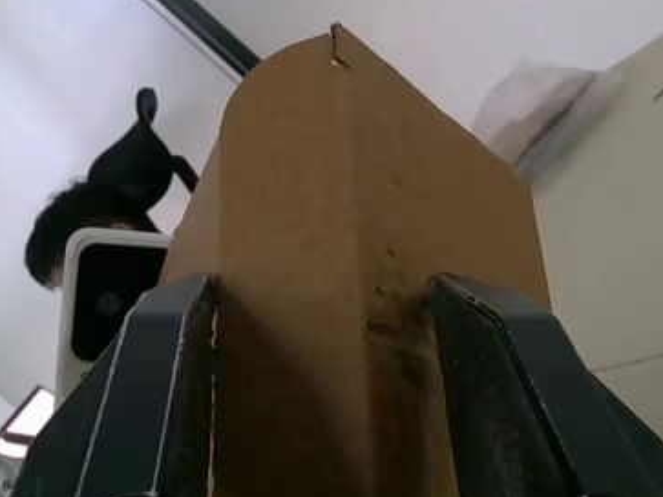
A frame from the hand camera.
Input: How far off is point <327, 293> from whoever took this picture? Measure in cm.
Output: 9.5 centimeters
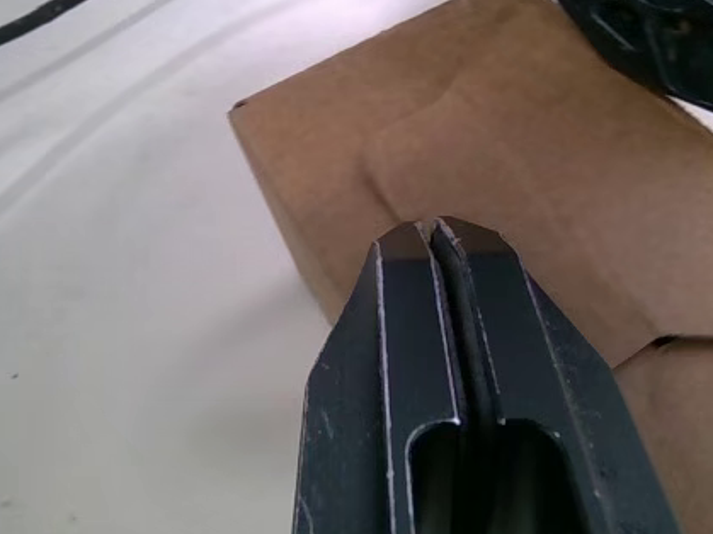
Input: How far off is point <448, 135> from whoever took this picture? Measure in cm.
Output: 11.5 centimeters
